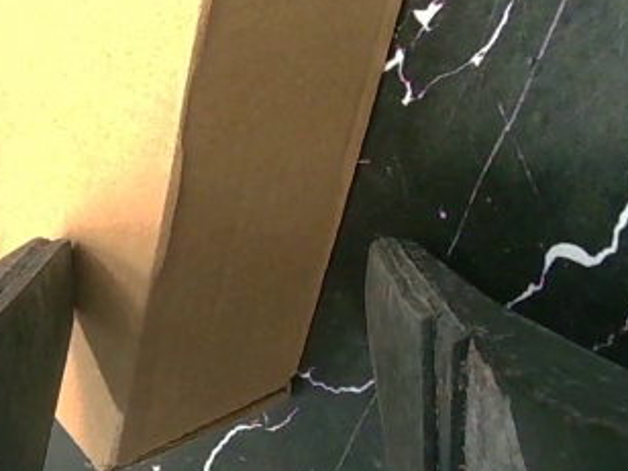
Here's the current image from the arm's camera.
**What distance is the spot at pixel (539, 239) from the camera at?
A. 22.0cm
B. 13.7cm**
B

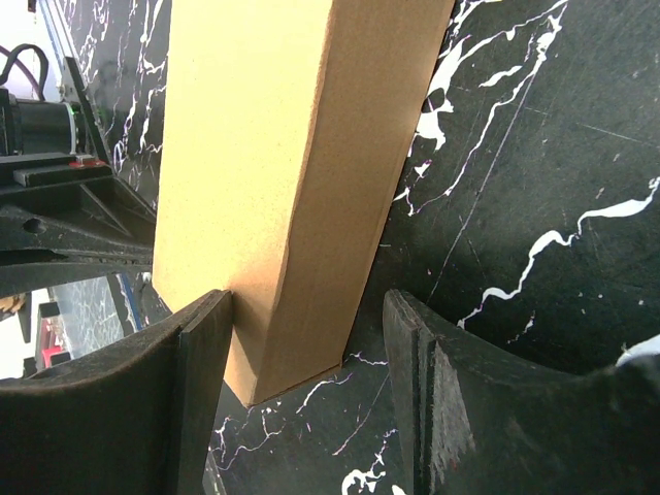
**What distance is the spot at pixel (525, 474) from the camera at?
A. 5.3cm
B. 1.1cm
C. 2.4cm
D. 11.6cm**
A

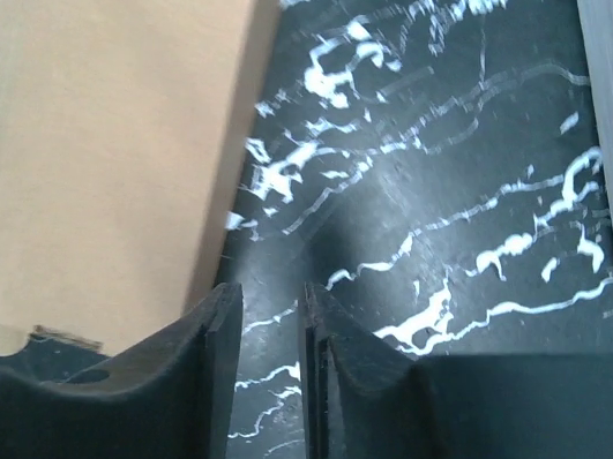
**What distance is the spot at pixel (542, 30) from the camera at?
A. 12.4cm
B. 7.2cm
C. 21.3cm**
C

